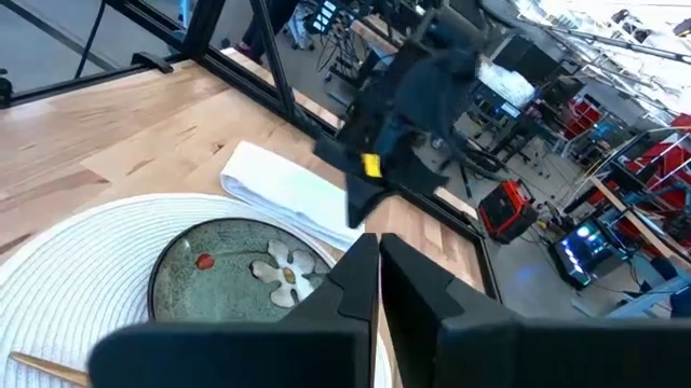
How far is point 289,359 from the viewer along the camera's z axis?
1.34 inches

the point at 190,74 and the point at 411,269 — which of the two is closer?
the point at 411,269

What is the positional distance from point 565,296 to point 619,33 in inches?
121.42

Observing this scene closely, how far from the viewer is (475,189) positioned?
3666mm

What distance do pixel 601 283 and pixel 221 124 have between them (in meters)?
4.229

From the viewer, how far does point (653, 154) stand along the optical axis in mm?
3552

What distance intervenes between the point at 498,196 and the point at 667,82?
8.459ft

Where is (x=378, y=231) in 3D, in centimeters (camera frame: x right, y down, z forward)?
(6.2, 6.2, 61.4)

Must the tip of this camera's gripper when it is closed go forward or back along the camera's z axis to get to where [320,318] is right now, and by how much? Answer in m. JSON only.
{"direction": "back", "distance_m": 0.050}

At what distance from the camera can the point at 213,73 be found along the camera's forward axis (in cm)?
71.3

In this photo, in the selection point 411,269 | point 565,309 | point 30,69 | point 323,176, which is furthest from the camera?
point 565,309

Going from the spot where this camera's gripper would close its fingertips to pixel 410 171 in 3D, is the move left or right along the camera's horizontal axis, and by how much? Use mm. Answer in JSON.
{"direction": "right", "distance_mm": 63}

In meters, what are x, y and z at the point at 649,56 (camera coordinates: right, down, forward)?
(3.418, -1.553, 3.876)

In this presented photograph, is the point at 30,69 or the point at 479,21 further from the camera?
the point at 30,69

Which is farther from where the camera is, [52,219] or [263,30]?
[263,30]

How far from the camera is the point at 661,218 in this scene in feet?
10.419

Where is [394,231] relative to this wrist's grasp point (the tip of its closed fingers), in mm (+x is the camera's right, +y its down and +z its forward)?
(84, 47, 537)

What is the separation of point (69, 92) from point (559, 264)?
4.055m

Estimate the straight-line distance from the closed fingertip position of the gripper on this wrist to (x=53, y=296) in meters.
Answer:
0.297

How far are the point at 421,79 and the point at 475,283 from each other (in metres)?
0.470

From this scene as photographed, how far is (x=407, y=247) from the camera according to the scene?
0.310 ft

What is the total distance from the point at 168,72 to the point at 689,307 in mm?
3946

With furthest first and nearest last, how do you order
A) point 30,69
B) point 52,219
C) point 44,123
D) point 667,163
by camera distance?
point 667,163
point 30,69
point 44,123
point 52,219

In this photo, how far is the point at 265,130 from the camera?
0.656m

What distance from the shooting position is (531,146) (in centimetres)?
397.9

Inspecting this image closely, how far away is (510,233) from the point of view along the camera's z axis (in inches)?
120.35

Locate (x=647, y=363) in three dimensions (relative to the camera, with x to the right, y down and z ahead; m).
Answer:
(0.031, 0.017, 0.035)
